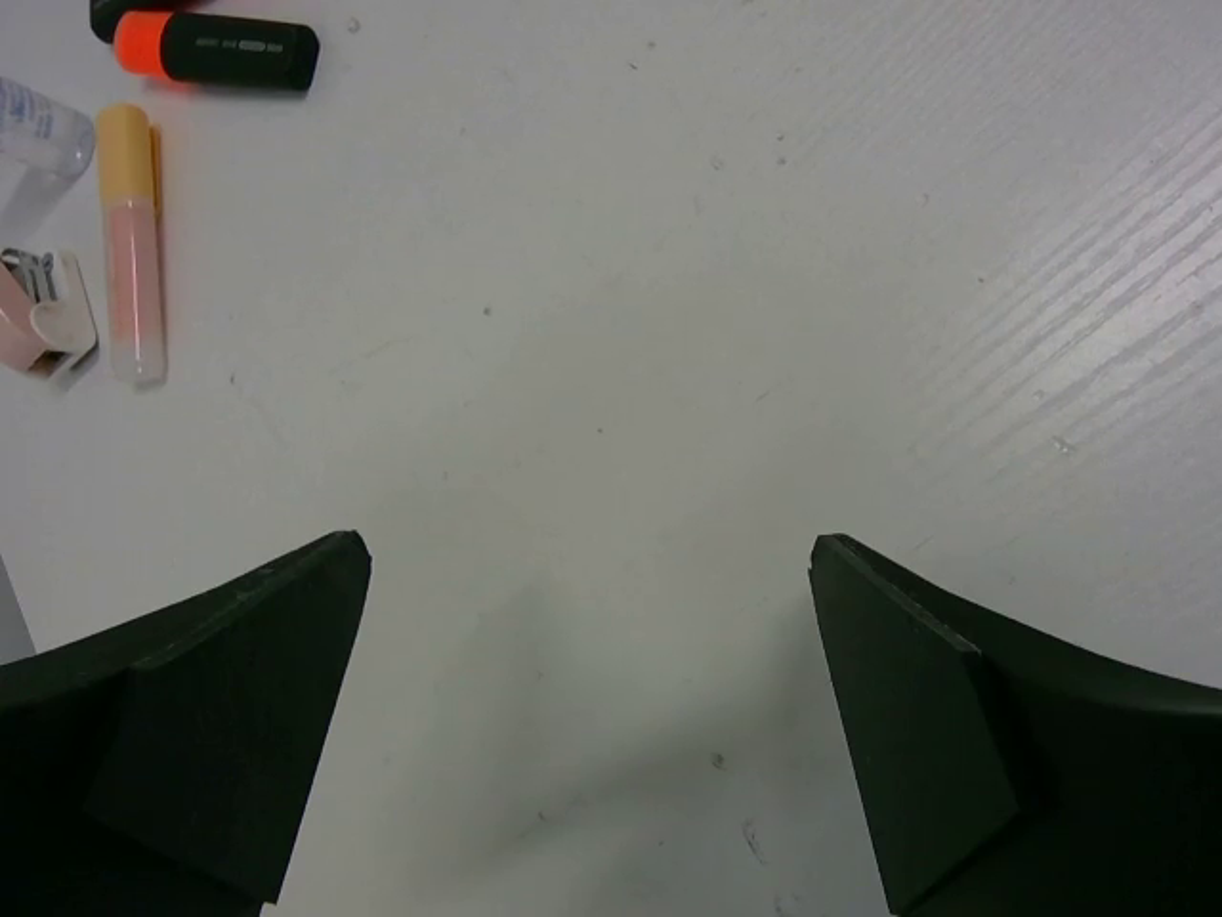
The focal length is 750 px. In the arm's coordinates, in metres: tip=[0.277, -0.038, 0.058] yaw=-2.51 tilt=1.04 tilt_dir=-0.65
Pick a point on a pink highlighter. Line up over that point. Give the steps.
Pink highlighter: pixel (125, 134)
Spot straight below the gripper: (698, 545)
Gap right in the picture: about -0.242 m
Gap up in the picture: about 0.172 m
Picture right, in the arm's axes = (cos(yaw), sin(yaw)) = (cos(-2.51), sin(-2.51)) = (-0.807, -0.590)
Picture up, in the arm's axes = (-sin(yaw), cos(yaw)) = (0.590, -0.807)
Move = gap right * picture right + gap up * picture up = -0.242 * (-0.807, -0.590) + 0.172 * (0.590, -0.807) = (0.297, 0.004) m
Goal = tip + move = (0.277, -0.038) + (0.297, 0.004) = (0.574, -0.034) m
Distance to move = sqrt(0.297^2 + 0.004^2) = 0.297 m
Already lined up (within 0.02 m)? 0.297 >= 0.02, so no
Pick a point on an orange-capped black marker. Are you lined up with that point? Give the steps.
Orange-capped black marker: pixel (201, 48)
Spot straight below the gripper: (698, 545)
Gap right in the picture: about -0.195 m
Gap up in the picture: about 0.194 m
Picture right, in the arm's axes = (cos(yaw), sin(yaw)) = (cos(-2.51), sin(-2.51)) = (-0.807, -0.590)
Picture up, in the arm's axes = (-sin(yaw), cos(yaw)) = (0.590, -0.807)
Move = gap right * picture right + gap up * picture up = -0.195 * (-0.807, -0.590) + 0.194 * (0.590, -0.807) = (0.272, -0.042) m
Goal = tip + move = (0.277, -0.038) + (0.272, -0.042) = (0.549, -0.080) m
Distance to move = sqrt(0.272^2 + (-0.042)^2) = 0.275 m
Lined up (within 0.02 m)? 0.275 >= 0.02, so no
